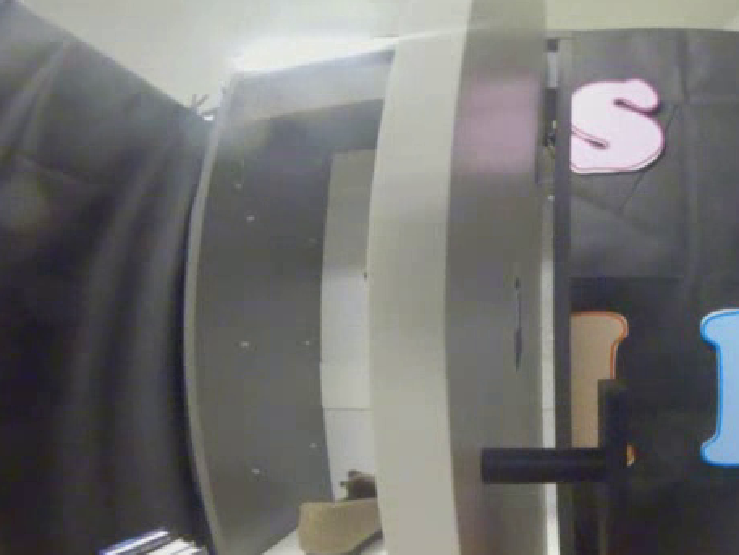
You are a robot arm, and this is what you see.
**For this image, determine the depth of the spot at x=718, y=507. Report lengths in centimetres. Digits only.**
67.5

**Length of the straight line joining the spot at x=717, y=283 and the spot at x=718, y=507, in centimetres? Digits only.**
46.2

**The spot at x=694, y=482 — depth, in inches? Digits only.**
27.7

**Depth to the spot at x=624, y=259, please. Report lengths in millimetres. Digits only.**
827

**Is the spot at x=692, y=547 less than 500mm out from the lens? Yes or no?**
No

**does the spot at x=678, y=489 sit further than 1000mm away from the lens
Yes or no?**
No

